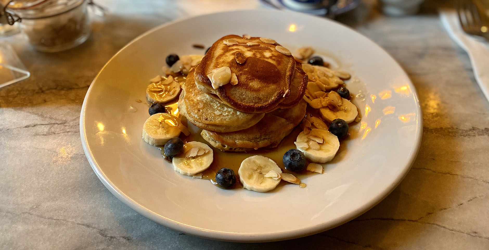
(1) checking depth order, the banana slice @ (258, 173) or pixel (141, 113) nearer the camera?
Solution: banana slice @ (258, 173)
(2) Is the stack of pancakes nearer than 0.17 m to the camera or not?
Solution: No
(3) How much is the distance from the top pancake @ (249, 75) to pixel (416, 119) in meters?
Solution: 0.138
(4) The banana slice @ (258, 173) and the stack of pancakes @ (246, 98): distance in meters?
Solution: 0.058
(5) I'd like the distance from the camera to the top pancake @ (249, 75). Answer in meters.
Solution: 0.316
